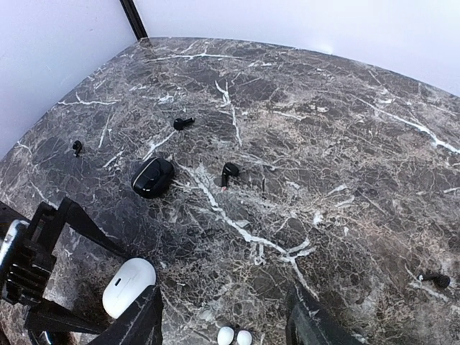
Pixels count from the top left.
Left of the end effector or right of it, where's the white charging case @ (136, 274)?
left
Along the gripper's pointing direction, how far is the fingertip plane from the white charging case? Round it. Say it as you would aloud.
eight centimetres
